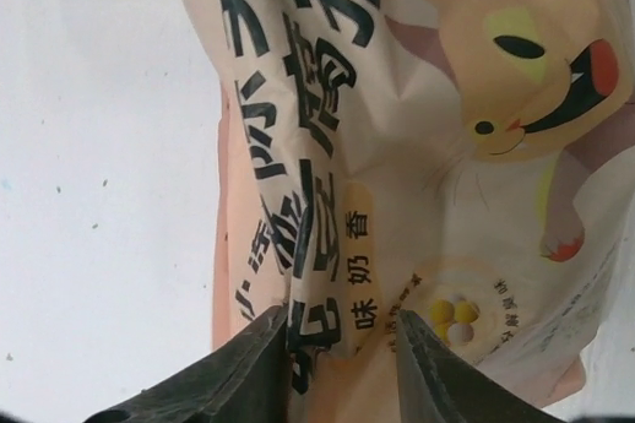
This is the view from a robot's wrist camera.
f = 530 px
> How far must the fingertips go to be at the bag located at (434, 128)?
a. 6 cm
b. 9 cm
a. 6 cm
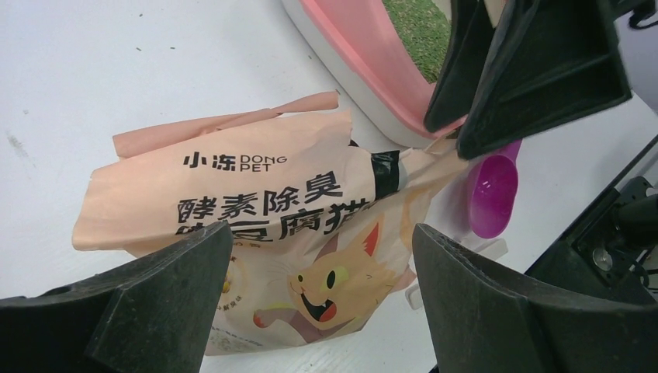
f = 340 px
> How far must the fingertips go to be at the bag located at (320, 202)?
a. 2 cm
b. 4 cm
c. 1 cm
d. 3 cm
b. 4 cm
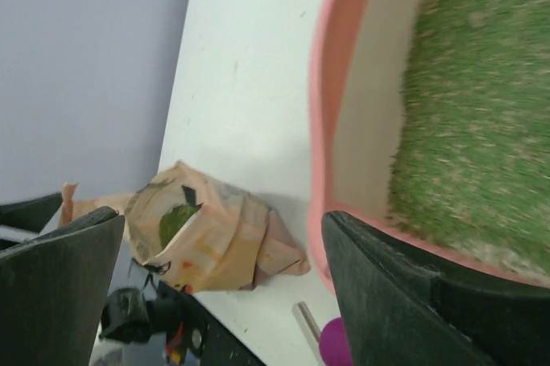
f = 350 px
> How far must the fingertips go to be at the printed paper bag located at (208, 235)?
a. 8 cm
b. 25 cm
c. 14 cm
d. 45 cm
b. 25 cm
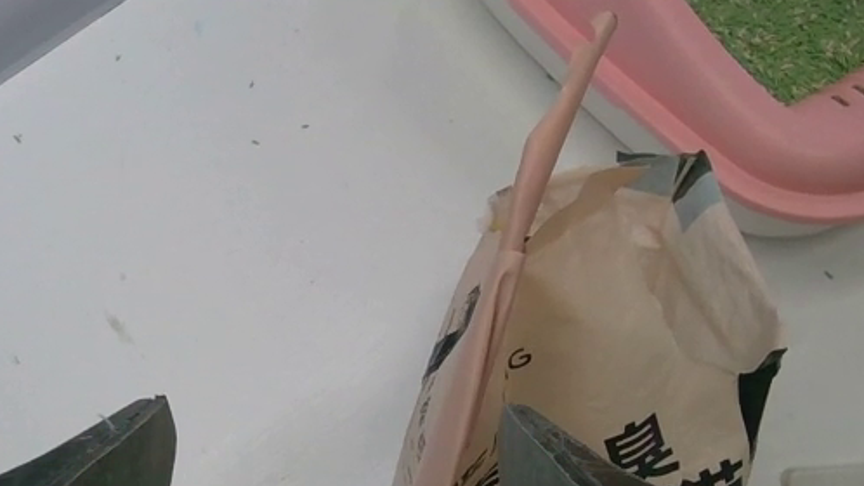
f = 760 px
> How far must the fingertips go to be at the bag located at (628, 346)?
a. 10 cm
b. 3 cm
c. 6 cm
a. 10 cm
